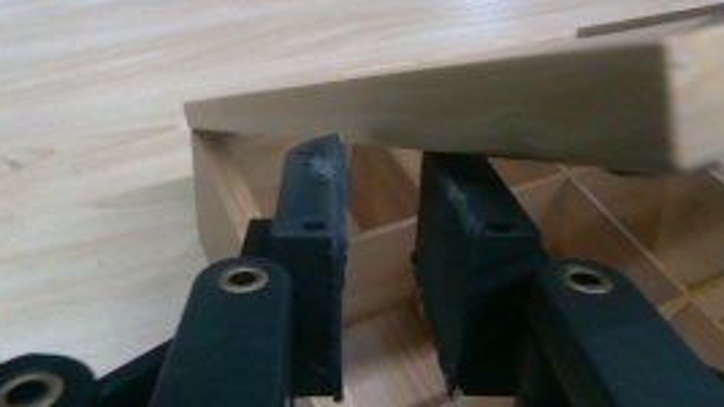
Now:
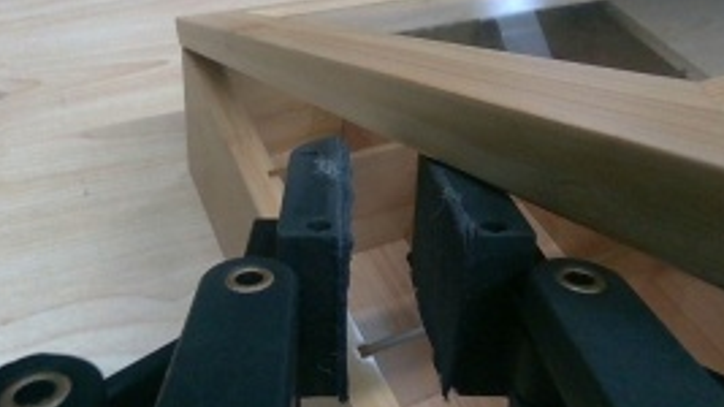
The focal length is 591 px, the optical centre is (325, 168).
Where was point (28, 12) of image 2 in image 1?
[43, 79]
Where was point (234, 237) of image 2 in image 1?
hidden
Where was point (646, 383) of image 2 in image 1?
on the gripper
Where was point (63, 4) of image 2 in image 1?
[76, 69]
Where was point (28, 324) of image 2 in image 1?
hidden
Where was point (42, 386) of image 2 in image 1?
on the gripper
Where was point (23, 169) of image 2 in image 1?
[40, 241]
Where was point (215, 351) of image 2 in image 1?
on the gripper
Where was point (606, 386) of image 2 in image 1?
on the gripper
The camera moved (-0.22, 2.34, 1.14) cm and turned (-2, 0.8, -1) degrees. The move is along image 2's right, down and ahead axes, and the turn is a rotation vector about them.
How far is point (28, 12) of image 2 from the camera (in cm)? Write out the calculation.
Match in image 1: (43, 79)
Lens distortion: small
Corrected for the turn = (43, 79) rotated by (2, -0.8, 1) degrees = (33, 52)
Disparity in y = 52 - 12 = 40 px
Pixels from centre = 52 - 168 = -116 px
Depth = (focal length * move down - pixels from centre * move ahead) / disparity = (591 * 2.34 - (-116) * 1.14) / 40 = (1382.94 - (-132.24)) / 40 = 1515.18 / 40 = 37.9 cm
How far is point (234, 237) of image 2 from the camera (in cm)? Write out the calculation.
Match in image 1: hidden, so can't triangulate
Depth by eye ~ 23.5 cm
